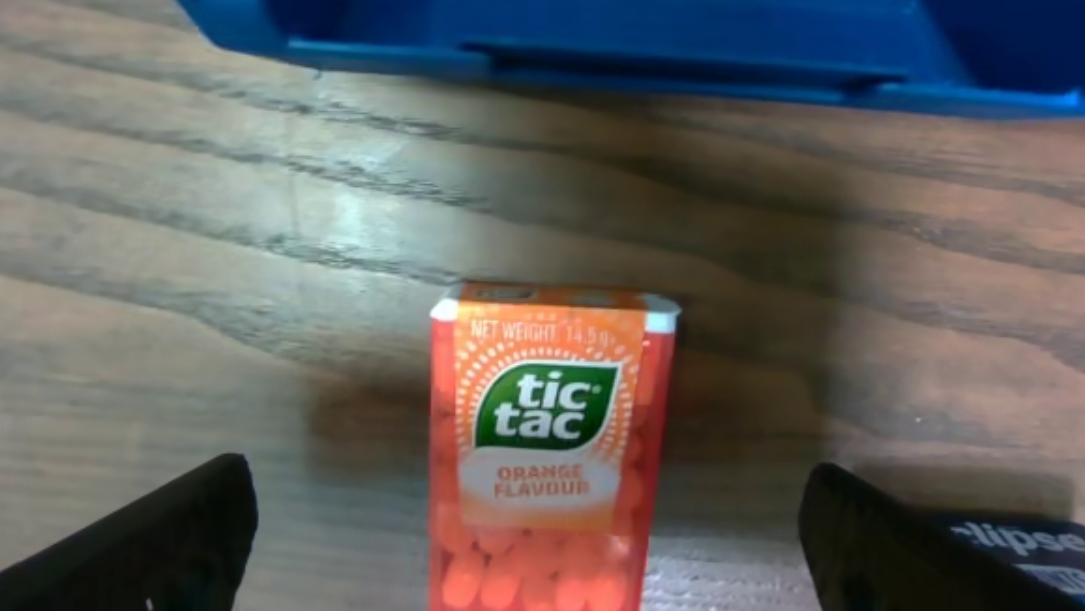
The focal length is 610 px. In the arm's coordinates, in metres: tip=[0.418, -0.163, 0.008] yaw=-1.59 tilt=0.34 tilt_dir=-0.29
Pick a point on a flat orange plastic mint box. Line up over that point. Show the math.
Flat orange plastic mint box: pixel (546, 452)
Spot straight below the gripper: (516, 494)
Gap right in the image ≈ 0.005 m
Gap up in the image ≈ 0.008 m
Image right, in the arm's axes = (cos(yaw), sin(yaw)) = (cos(-1.59), sin(-1.59)) = (-0.019, -1.000)
Image up, in the arm's axes = (-sin(yaw), cos(yaw)) = (1.000, -0.019)
Move = gap right · image right + gap up · image up = 0.005 · (-0.019, -1.000) + 0.008 · (1.000, -0.019) = (0.008, -0.005) m
Goal = tip + move = (0.418, -0.163) + (0.008, -0.005) = (0.426, -0.168) m
Distance to move = √(0.008² + (-0.005)²) = 0.009 m
Lined up to begin with (within 0.02 m)? 0.009 < 0.02, so yes
